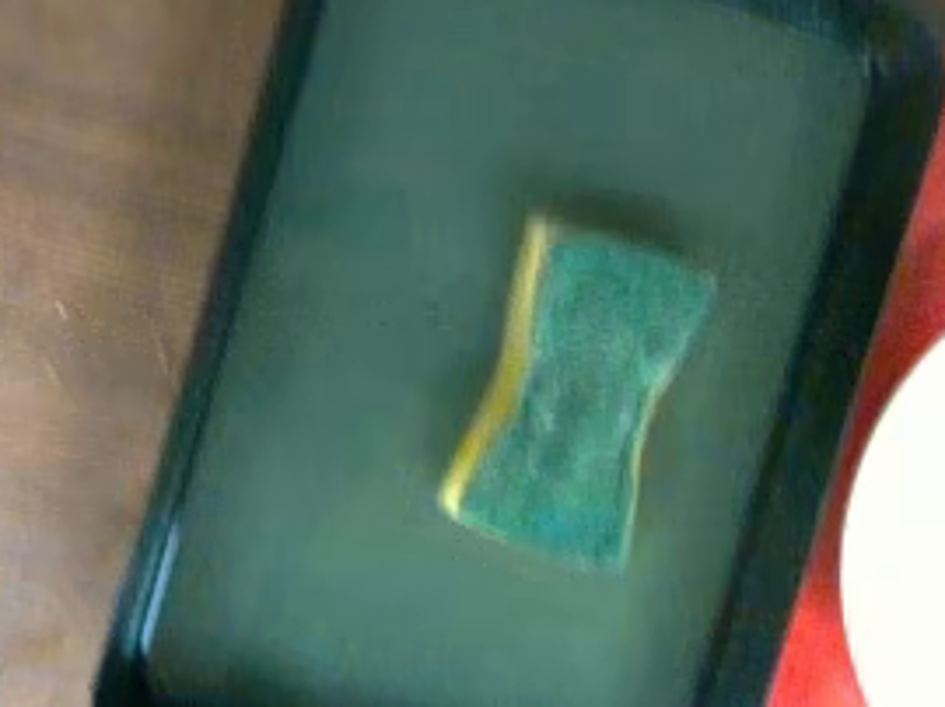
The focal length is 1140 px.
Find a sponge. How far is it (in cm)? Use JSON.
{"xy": [610, 299], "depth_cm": 33.3}
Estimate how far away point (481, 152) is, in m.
0.352
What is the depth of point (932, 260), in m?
0.366
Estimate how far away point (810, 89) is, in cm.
35.9
